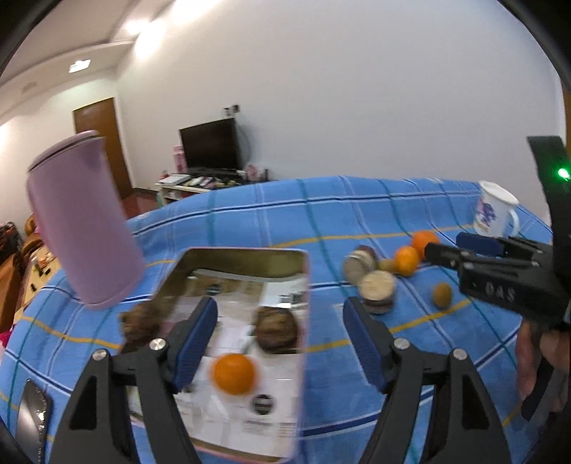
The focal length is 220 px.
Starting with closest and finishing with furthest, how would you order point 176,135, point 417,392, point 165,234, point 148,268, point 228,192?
point 417,392 → point 148,268 → point 165,234 → point 228,192 → point 176,135

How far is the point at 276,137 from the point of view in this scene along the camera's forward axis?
147.3 centimetres

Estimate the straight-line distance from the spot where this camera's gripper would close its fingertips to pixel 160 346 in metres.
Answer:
0.078

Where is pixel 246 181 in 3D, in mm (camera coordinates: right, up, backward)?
(-242, 466, -1558)

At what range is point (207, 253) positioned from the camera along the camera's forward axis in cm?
25.0

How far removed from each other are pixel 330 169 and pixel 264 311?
1369 mm

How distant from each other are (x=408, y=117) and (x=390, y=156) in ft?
0.921

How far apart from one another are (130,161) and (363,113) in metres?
3.901

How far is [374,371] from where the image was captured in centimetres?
6.7

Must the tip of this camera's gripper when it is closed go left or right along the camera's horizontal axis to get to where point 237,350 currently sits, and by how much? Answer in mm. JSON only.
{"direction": "left", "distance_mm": 38}

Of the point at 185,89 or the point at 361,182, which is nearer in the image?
the point at 361,182

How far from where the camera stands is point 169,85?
1.743 metres

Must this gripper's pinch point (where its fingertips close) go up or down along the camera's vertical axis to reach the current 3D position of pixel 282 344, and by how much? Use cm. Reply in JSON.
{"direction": "down", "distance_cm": 4.8}

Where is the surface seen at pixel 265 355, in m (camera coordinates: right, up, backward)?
(-0.012, -0.099, -0.175)

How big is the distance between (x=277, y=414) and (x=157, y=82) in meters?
3.087

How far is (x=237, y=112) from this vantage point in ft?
5.009

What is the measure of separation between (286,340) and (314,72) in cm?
149.7

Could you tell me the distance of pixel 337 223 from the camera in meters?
0.327

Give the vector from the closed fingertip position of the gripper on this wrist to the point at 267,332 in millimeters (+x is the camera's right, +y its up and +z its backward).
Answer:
(-10, -37, -38)

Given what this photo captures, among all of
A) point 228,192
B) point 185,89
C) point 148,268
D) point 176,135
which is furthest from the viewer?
point 176,135

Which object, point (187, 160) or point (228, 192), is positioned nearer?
point (228, 192)

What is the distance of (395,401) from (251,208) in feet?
1.051

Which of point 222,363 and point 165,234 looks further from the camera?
point 165,234

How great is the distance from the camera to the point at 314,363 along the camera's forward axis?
0.549 ft

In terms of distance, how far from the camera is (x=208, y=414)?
12.7 cm

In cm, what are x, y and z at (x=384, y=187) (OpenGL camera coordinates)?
(19.4, 10.5, -35.9)

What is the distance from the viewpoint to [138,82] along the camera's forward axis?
199.6 centimetres
